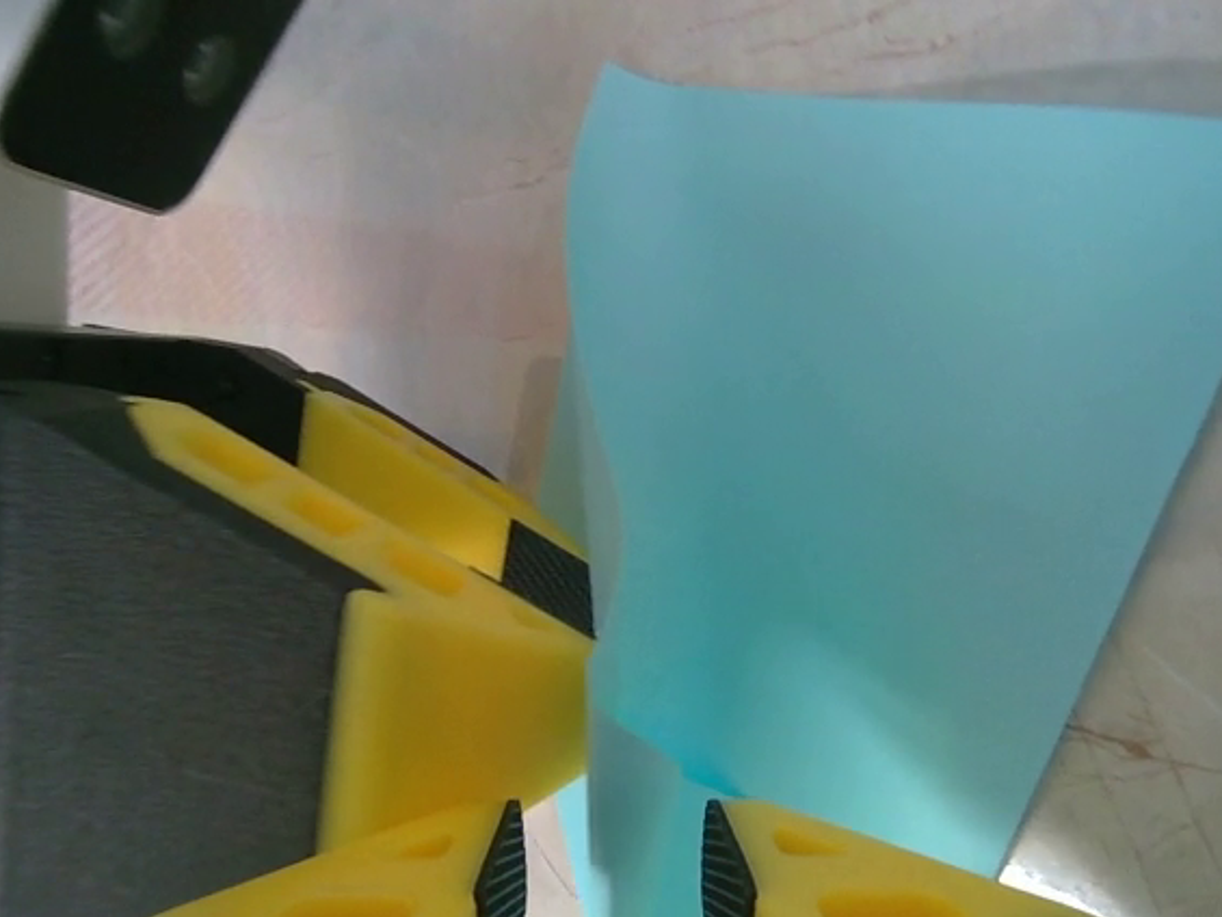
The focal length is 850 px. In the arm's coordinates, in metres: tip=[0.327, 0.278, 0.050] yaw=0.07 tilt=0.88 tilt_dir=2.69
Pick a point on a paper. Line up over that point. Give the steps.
Paper: at (905, 347)
Spot straight below the gripper: (805, 761)
Gap right in the image ≈ 0.015 m
Gap up in the image ≈ 0.055 m
Image right, in the arm's axes = (cos(yaw), sin(yaw)) = (cos(0.07), sin(0.07)) = (0.998, 0.070)
Image up, in the arm's axes = (-sin(yaw), cos(yaw)) = (-0.070, 0.998)
Move = gap right × image right + gap up × image up = 0.015 × (0.998, 0.070) + 0.055 × (-0.070, 0.998) = (0.011, 0.056) m
Target = tip + move = (0.327, 0.278) + (0.011, 0.056) = (0.338, 0.334) m
Length of the move = √(0.011² + 0.056²) = 0.057 m
Lined up before the move (within 0.02 m)? 0.057 ≥ 0.02, so no
